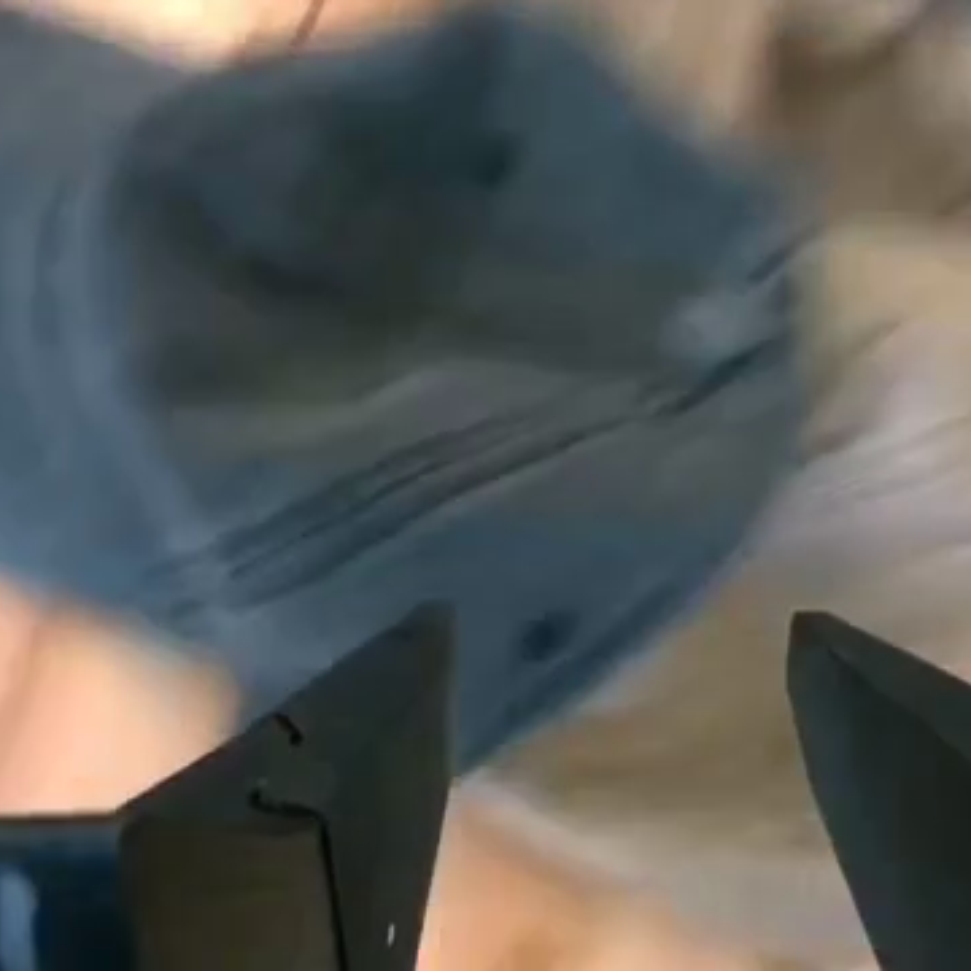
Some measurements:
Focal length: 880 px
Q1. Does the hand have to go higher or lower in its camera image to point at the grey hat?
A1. As shown by the wrist cam, the gripper reaches the grey hat in aim by moving up.

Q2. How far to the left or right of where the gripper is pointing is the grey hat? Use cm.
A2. The lateral offset of the grey hat from the gripper fingertips is 8.1 centimeters to the left.

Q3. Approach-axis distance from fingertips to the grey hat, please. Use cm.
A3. Depth-wise, along the approach, the grey hat lies in front of the fingers by 13.1 centimeters.

